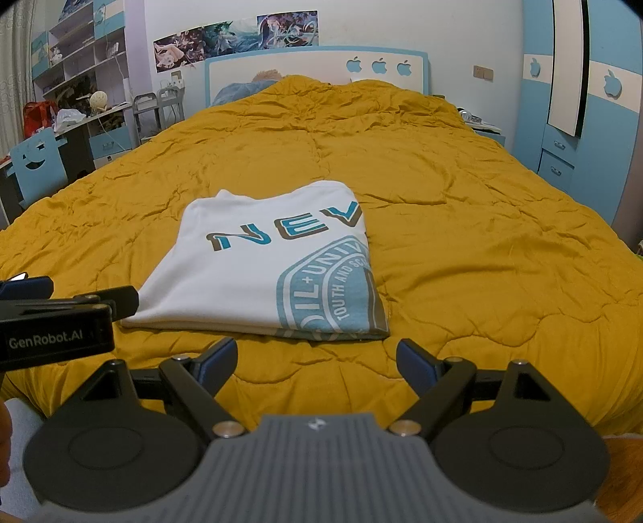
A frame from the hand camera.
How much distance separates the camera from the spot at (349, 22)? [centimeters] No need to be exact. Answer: 153
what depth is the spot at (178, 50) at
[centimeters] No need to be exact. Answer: 166
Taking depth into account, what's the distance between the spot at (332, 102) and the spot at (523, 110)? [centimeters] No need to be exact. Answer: 151
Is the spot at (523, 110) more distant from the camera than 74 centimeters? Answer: Yes
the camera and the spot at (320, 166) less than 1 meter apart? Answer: Yes
